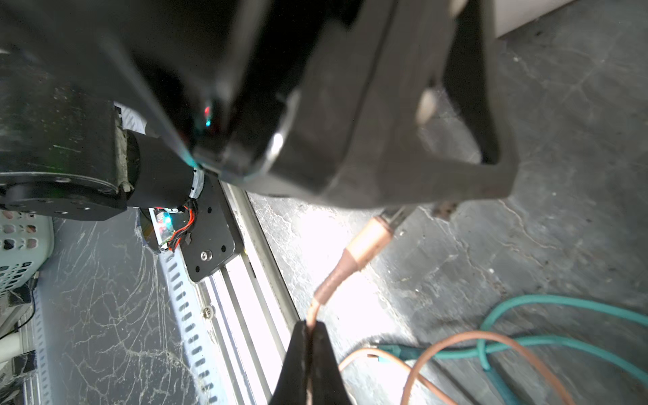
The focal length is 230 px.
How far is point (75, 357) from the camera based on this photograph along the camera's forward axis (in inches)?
13.08

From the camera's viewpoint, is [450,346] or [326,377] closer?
[326,377]

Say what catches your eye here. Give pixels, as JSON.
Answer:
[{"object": "pink cable", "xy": [365, 245]}]

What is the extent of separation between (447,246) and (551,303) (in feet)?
0.17

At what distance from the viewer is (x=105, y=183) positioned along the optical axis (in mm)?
150

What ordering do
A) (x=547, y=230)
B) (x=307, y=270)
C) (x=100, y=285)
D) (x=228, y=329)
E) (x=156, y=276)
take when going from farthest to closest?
(x=100, y=285) > (x=156, y=276) > (x=228, y=329) > (x=307, y=270) > (x=547, y=230)

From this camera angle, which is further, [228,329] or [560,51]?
[228,329]

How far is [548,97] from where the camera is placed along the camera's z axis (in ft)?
0.41

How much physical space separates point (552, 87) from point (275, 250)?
0.678 ft

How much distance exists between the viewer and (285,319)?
0.19 metres

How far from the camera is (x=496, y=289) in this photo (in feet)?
0.43

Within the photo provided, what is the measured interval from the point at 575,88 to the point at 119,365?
1.582 feet

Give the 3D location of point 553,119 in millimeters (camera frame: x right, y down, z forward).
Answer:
(133, -43, 125)

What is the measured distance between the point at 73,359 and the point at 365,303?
0.45 metres

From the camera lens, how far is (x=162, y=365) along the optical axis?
0.816 feet

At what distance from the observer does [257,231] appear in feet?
0.69

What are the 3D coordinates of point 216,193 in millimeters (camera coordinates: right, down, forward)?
(-93, -9, 221)

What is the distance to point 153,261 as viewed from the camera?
267mm
